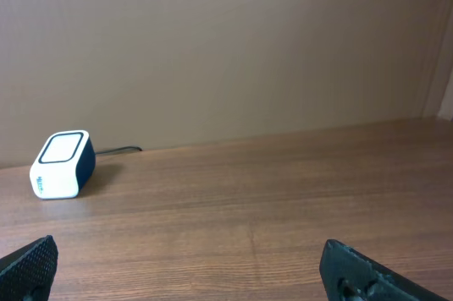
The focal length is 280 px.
Q: Left or right: which way must the jaws travel to line up with the white barcode scanner?
A: Left.
Q: How far is the white barcode scanner beyond where the jaws currently end, along the gripper axis? Round it.
A: 36 cm.
